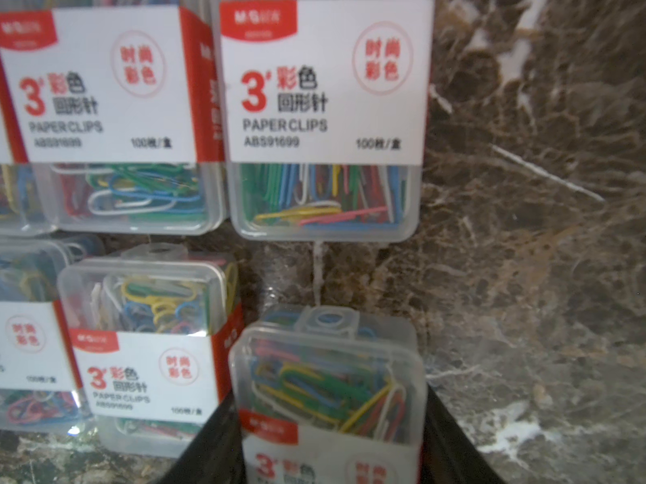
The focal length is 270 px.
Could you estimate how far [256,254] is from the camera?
103 mm

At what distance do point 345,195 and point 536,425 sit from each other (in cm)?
12.2

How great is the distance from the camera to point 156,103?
0.07 metres

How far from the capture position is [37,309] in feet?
0.30

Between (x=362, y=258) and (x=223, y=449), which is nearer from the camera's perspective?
(x=223, y=449)

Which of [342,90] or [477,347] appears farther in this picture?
[477,347]

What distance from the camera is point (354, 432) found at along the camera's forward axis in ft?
0.23

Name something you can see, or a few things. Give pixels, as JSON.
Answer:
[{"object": "sixth case", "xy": [330, 360]}]

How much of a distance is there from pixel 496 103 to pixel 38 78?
4.92 inches

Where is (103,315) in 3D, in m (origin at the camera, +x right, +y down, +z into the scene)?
(-0.070, 0.022, 0.089)

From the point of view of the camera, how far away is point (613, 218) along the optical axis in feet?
0.28

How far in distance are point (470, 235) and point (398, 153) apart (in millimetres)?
46

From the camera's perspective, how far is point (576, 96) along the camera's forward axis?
0.257 feet

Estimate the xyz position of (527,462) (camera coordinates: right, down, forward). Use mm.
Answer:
(88, 89, 115)

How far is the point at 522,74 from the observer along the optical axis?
0.08 metres

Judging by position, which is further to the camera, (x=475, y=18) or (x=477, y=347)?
(x=477, y=347)

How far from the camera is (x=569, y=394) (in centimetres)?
10.4

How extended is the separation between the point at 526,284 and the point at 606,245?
1.06 inches
